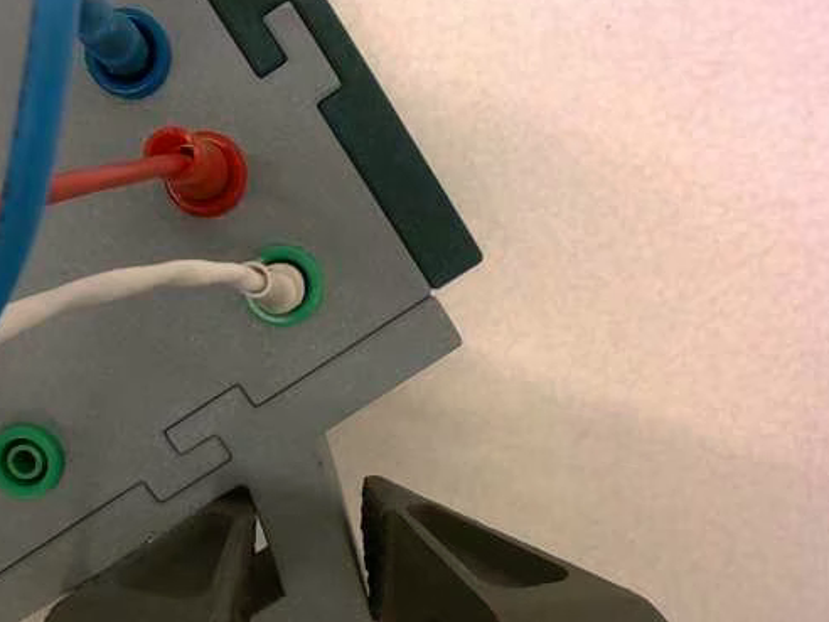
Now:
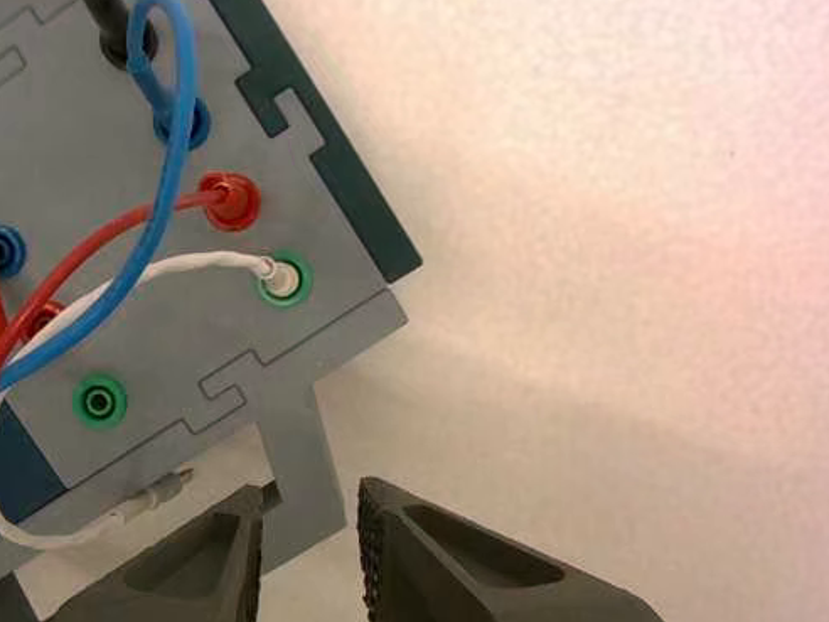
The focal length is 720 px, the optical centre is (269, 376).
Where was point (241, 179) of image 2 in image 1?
[218, 139]
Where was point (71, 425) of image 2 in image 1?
out of view
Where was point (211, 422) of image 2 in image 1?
[183, 485]
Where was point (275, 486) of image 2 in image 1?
[274, 564]
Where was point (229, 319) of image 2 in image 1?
[205, 343]
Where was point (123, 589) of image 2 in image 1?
on the gripper
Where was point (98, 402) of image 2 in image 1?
[23, 461]
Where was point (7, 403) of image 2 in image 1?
out of view
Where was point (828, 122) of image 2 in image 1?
out of view
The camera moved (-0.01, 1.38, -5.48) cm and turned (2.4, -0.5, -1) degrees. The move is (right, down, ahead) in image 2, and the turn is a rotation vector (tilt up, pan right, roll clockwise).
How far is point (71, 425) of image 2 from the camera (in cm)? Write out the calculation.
Same point in image 1: out of view, so can't triangulate
Depth ≈ 18.9 cm
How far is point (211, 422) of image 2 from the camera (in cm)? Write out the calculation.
Same point in image 1: (183, 485)
Lens distortion: small
With the camera's turn undone = (183, 485) rotated by (-2.4, 0.5, 1) degrees = (187, 514)
Shift in y = 514 − 422 = 92 px
Pixels from centre = 514 − 376 = 138 px
Depth = (focal length × move down − pixels from centre × move ahead) / shift = (720 × 1.38 − 138 × (-5.48)) / 92 = (993.6 − (-756.24)) / 92 = 1749.84 / 92 = 19.0 cm
